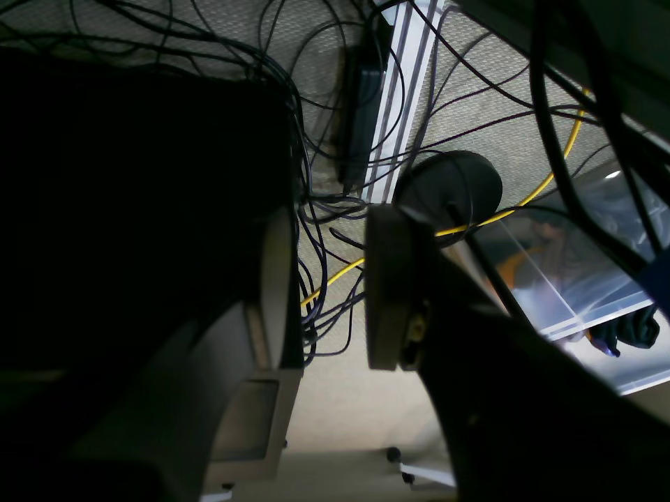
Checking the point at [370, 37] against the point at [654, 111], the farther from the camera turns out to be the point at [370, 37].
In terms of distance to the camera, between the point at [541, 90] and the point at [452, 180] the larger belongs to the point at [452, 180].
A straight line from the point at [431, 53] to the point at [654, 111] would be 47.1 centimeters long.
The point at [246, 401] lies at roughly 27.1 centimeters from the camera.
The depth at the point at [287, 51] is 55.4 centimeters.
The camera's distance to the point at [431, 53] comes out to 56.8 centimeters.
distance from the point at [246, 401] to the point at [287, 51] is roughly 48.9 centimeters
